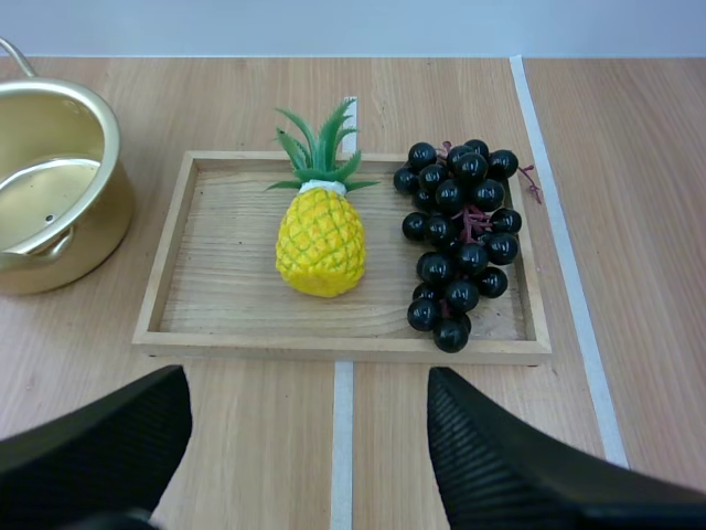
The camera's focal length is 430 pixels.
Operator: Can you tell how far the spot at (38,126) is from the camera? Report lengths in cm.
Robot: 32.8cm
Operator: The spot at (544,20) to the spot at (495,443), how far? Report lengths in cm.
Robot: 43.7cm
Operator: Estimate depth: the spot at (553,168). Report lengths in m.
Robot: 0.358m
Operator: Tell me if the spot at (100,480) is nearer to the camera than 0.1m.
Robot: Yes
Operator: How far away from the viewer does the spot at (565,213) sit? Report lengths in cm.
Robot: 33.6cm
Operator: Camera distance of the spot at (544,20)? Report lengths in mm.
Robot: 391mm
